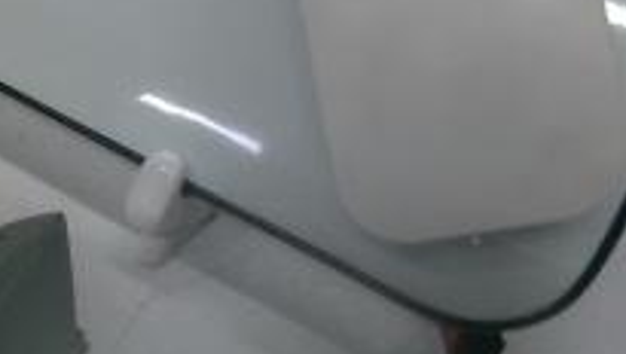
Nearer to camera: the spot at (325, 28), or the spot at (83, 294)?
the spot at (325, 28)
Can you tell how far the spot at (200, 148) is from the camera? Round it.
18cm
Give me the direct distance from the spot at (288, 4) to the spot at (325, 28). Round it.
3cm
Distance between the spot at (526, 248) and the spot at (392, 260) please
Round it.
3cm
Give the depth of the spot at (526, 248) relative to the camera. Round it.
16cm
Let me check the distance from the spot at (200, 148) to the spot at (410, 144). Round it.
6cm
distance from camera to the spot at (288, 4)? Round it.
18cm
